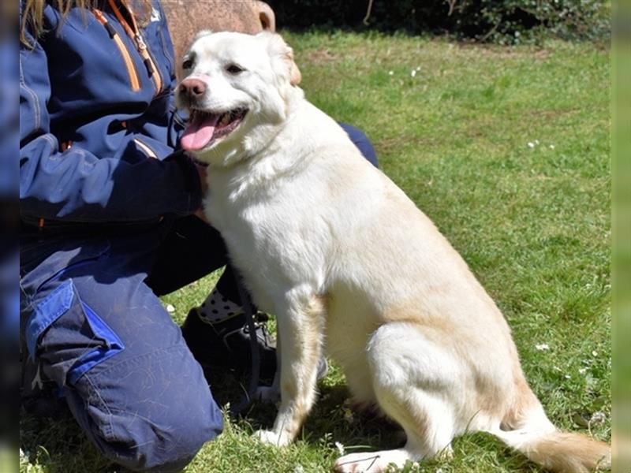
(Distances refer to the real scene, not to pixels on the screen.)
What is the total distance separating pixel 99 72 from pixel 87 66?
4cm

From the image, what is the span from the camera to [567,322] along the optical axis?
3.36 metres

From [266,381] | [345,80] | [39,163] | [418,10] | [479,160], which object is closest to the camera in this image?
[39,163]

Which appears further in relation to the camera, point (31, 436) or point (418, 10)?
point (418, 10)

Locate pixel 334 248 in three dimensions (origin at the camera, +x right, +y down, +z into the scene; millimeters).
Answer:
(62, 39, 2512)

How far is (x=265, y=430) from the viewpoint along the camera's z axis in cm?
269

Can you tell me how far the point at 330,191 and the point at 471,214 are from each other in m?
2.25

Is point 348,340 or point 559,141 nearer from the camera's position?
point 348,340

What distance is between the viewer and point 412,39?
34.1ft

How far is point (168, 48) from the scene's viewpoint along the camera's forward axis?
9.43ft

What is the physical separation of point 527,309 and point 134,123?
189 cm

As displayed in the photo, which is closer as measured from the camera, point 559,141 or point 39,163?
point 39,163

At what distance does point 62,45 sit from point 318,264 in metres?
1.04

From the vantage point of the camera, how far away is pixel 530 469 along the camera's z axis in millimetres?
2369

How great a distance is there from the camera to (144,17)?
8.80ft

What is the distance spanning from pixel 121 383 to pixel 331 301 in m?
0.71

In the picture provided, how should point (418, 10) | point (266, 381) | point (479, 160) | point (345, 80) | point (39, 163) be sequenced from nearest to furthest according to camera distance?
point (39, 163) < point (266, 381) < point (479, 160) < point (345, 80) < point (418, 10)

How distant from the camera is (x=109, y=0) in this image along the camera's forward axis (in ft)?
8.43

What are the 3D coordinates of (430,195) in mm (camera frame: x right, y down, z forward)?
(731, -259, 4984)

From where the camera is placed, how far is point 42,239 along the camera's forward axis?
251 cm

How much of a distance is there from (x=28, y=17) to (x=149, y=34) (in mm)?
498

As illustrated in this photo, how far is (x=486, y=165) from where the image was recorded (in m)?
5.54

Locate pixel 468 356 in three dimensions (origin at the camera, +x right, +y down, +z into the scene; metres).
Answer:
(0.47, 0.37, 2.39)
